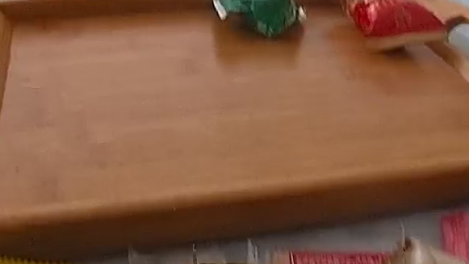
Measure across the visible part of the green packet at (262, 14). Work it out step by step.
Actual span ~ 6.1 cm
Opposite edges: (215, 11), (304, 18)
Span in the image = sqrt((304 - 215)**2 + (18 - 11)**2) = 89 px
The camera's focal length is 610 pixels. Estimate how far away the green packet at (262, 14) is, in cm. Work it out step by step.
Distance from the camera = focal length * actual span / span in the image = 610 * 6.1 / 89 = 41.8 cm
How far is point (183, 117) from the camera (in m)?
0.321
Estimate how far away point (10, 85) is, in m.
0.330
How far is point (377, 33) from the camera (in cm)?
40.6
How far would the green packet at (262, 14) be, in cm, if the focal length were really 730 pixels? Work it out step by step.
Distance from the camera = focal length * actual span / span in the image = 730 * 6.1 / 89 = 50.0 cm
